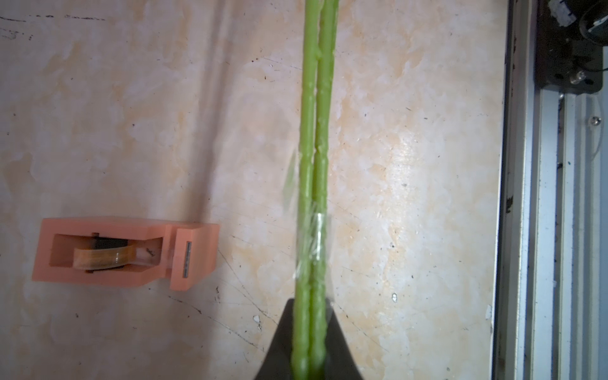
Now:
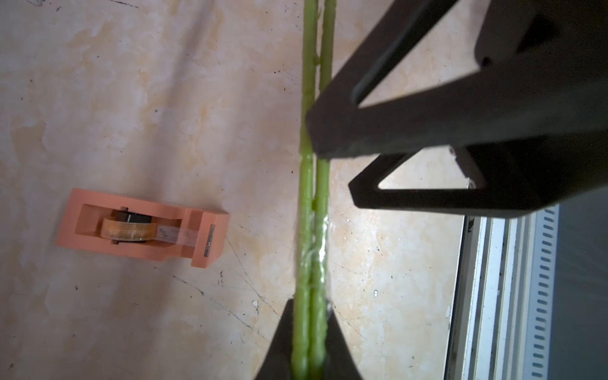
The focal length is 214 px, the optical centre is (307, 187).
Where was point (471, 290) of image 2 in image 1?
[517, 284]
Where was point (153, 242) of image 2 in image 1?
[130, 267]
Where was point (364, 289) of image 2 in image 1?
[380, 293]
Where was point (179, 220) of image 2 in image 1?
[160, 239]
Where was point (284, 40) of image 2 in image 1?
[259, 23]
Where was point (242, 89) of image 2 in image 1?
[218, 86]
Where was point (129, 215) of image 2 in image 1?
[101, 240]
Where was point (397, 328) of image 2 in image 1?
[424, 336]
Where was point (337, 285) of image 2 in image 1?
[347, 292]
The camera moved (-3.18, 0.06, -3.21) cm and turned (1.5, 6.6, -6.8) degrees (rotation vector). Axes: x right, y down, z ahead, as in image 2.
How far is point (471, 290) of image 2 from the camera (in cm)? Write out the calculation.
In image 1: (517, 284)
Lens distortion: small, but non-square pixels can throw off triangulation
Estimated depth: about 27.7 cm
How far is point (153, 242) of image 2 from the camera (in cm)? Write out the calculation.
In image 1: (130, 267)
Lens distortion: small
Corrected for the turn = (130, 267) rotated by (-1.5, -6.6, 6.8) degrees = (72, 257)
Parallax in x = 72 - 153 = -81 px
Pixels from centre = 72 - 307 = -235 px
Depth = (focal length * move right - pixels from centre * move ahead) / parallax = (214 * (-3.18) - (-235) * (-3.21)) / (-81) = (-680.52 - 754.35) / (-81) = -1434.87 / (-81) = 17.7 cm
